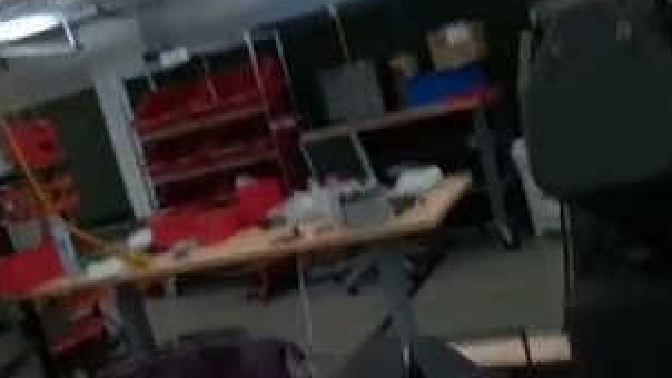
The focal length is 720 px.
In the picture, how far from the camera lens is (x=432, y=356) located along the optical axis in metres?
0.094

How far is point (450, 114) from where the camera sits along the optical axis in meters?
4.335

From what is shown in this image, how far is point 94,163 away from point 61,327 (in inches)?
85.56

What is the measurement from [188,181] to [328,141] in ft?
3.845

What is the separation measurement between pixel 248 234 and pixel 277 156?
7.030ft

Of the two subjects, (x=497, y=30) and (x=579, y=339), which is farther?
(x=497, y=30)

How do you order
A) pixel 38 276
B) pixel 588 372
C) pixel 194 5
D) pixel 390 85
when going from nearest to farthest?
pixel 588 372 → pixel 38 276 → pixel 390 85 → pixel 194 5

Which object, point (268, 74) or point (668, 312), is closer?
point (668, 312)

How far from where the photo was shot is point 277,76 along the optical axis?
507.9 cm

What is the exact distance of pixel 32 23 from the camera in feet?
18.233

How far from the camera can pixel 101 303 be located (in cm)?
391.2

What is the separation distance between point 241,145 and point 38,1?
77.02 inches

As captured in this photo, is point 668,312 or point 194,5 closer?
point 668,312

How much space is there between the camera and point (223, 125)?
5.086 m

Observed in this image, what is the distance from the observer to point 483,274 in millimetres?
3652

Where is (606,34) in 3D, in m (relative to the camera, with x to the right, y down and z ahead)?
(0.098, -0.056, 0.264)

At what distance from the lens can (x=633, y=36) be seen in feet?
0.854

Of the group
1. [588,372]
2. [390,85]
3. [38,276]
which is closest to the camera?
[588,372]

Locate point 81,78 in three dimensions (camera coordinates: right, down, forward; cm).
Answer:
(-192.3, -82.2, 557.2)

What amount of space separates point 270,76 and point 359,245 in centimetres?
289.2

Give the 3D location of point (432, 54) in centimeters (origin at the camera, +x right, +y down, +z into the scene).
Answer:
(61.8, -84.5, 464.9)

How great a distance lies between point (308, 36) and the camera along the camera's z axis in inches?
204.39

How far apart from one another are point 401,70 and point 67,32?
8.739ft
